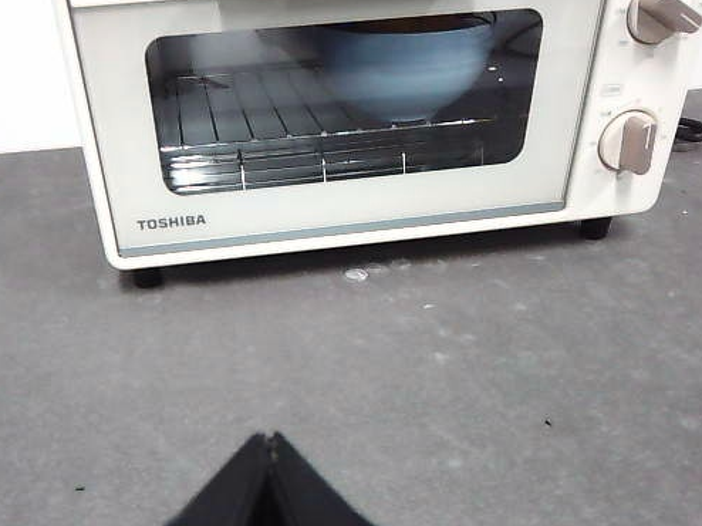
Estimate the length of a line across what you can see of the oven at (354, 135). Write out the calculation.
Physical size: about 35.2 cm
Edges: (81, 135), (675, 135)
Apparent size = 675 - 81 = 594 px
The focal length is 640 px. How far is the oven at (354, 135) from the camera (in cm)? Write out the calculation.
Distance = focal length * physical size / apparent size = 640 * 35.2 / 594 = 37.9 cm
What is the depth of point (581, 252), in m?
0.436
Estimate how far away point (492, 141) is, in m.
0.389
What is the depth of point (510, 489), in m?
0.267
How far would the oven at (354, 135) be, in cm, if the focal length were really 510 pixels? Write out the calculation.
Distance = focal length * physical size / apparent size = 510 * 35.2 / 594 = 30.2 cm
